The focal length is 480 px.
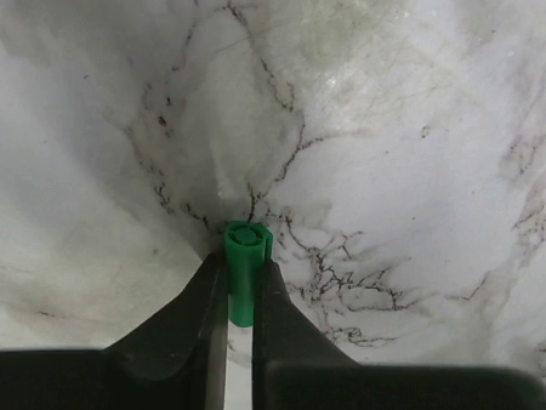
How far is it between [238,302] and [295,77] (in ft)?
0.243

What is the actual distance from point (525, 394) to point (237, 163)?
3.79 inches

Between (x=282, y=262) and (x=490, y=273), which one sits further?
(x=490, y=273)

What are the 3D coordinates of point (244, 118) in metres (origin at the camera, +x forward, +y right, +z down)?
(0.114, -0.007, -0.021)

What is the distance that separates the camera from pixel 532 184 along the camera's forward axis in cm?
14.9

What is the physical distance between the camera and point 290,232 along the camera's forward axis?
0.145 meters

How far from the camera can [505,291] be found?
0.191 m

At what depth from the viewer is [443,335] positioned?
20.8cm

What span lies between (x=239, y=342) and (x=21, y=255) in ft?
0.288

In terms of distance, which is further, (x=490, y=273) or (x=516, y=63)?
(x=490, y=273)

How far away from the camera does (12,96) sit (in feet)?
0.328

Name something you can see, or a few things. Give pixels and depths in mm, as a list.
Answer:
- small green plastic cap (246, 240): 132 mm

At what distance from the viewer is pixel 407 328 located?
19.9 cm

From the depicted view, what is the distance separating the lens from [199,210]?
0.433 ft

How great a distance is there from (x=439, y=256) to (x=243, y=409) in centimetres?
12.5

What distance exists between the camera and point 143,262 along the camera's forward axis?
5.64 inches

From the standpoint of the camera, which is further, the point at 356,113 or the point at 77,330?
the point at 77,330

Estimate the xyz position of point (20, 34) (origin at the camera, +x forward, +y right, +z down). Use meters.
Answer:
(0.092, -0.050, -0.033)
